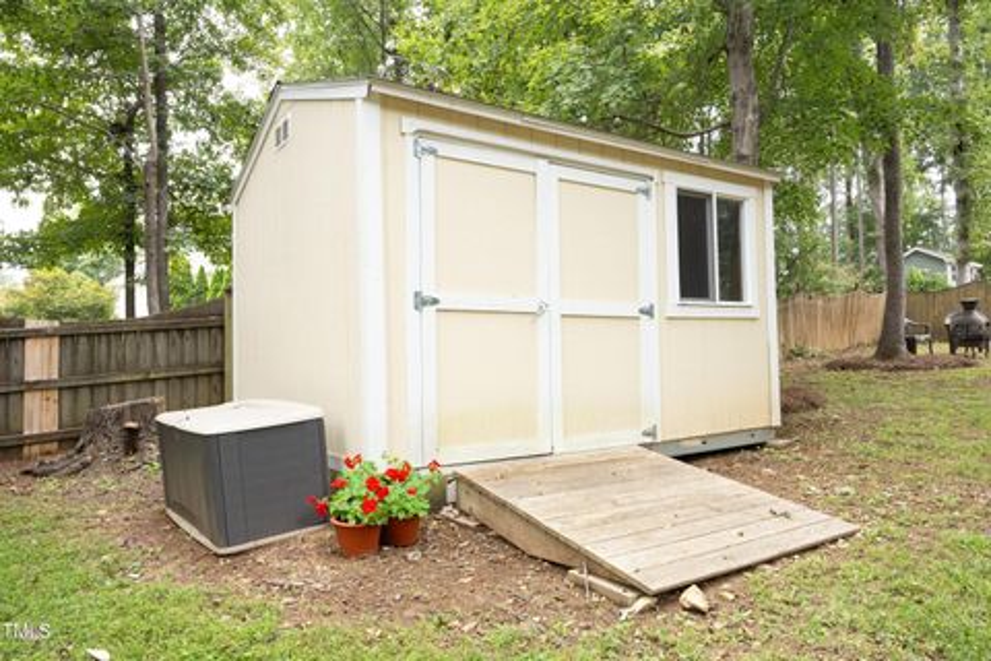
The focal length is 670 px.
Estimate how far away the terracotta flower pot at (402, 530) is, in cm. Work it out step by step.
Edge pixels: (383, 530), (421, 530)
Real size ≈ 20.1 cm
Apparent size = 421 - 383 = 38 px
Distance from the camera = focal length × real size / apparent size = 670 × 20.1 / 38 = 354.4 cm
